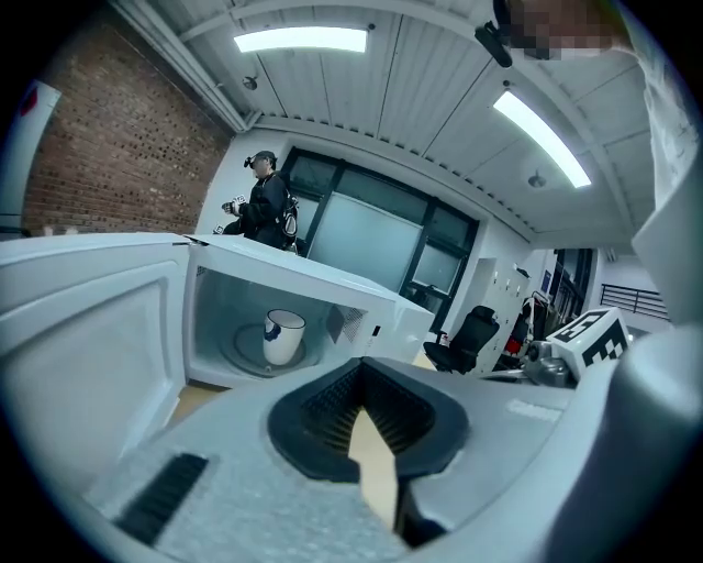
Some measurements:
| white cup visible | Yep |
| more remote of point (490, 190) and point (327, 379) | Point (490, 190) |
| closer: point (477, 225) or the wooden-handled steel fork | Not visible |
